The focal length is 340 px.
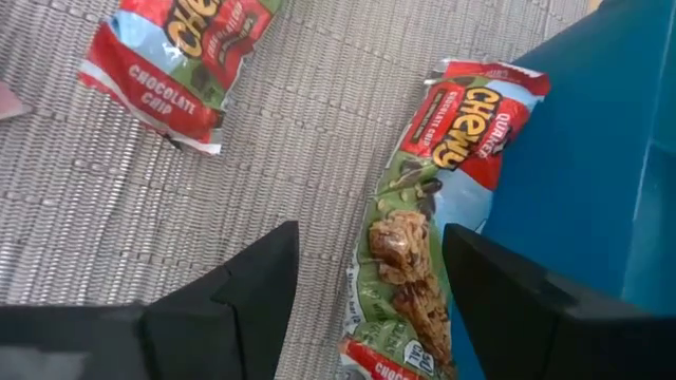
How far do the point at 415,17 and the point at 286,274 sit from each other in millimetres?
110

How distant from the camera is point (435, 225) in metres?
0.113

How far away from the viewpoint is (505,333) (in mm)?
71

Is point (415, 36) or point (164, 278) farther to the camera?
point (415, 36)

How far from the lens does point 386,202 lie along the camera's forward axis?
119 millimetres

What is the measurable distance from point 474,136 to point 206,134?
0.086 m

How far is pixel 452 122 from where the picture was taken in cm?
11.8

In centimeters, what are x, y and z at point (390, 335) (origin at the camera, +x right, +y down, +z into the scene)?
(1.8, 4.7, 11.0)

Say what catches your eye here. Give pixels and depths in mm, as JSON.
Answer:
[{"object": "red-orange granola bar", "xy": [417, 243], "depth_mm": 112}]

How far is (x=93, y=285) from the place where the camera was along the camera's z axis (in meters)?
0.098

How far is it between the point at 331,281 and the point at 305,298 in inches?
0.42

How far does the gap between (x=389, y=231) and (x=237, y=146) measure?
0.189 ft

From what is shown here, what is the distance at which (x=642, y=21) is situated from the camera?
0.095 meters

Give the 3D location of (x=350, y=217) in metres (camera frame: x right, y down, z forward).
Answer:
(0.005, 0.010, 0.124)

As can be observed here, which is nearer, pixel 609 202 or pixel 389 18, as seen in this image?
pixel 609 202

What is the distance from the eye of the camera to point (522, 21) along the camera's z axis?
0.508 ft

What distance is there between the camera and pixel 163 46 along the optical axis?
84 mm

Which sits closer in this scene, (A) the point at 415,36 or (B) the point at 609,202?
(B) the point at 609,202
